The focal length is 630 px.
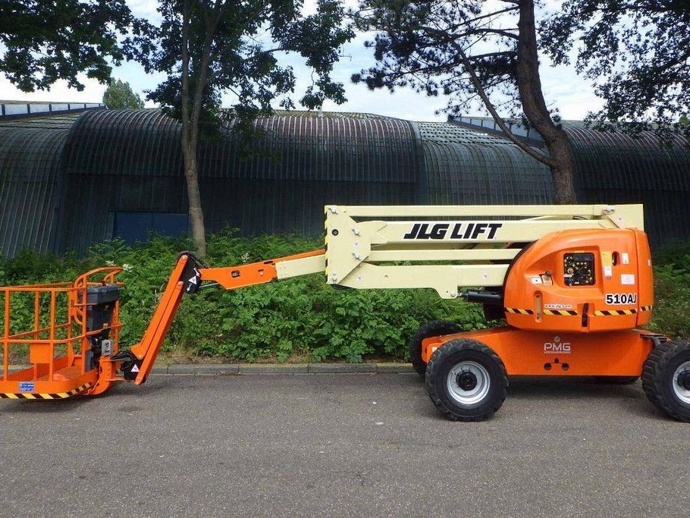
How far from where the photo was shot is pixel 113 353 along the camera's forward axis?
7.36 metres

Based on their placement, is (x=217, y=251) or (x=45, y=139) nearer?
(x=217, y=251)

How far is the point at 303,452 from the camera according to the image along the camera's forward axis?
5.34m

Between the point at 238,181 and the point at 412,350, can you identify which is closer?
the point at 412,350

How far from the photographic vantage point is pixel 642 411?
21.6 ft

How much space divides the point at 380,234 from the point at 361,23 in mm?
7894

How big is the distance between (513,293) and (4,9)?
39.2 feet

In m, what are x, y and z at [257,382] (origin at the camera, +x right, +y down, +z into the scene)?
(-1.14, 1.61, 8.25)

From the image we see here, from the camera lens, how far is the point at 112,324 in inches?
298

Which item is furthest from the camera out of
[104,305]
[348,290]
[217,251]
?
[217,251]

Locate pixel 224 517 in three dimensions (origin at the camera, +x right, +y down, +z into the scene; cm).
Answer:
(-77, 166, 406)

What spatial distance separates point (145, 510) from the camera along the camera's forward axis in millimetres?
4185

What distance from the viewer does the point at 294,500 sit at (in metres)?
4.33

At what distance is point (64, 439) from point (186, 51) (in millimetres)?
9284

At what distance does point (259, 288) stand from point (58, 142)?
10039 millimetres

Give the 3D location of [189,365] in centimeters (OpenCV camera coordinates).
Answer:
(-225, 154, 919)

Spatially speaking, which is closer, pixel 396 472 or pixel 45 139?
pixel 396 472

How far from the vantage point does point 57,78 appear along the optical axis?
45.6 ft

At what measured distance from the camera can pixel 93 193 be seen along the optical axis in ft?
52.1

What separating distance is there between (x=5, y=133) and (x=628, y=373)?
17431 millimetres

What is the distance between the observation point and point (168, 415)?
6.56 m

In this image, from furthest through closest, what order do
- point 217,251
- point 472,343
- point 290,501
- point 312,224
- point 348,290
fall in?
point 312,224 > point 217,251 > point 348,290 > point 472,343 > point 290,501

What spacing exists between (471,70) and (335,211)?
865cm
